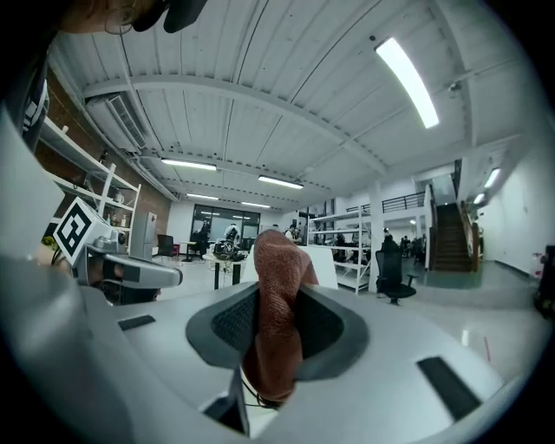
1. Quick check: how far is the spot at pixel column 189, row 213 from the spot at pixel column 366, row 160? Give it in metres.
5.81 meters
2. Seen from the camera, which is farther off, the spot at pixel column 166, row 244 or the spot at pixel column 211, row 114?
the spot at pixel column 166, row 244
3. How far back from the lens is the spot at pixel column 389, row 140? Give it in metres.
1.68 meters
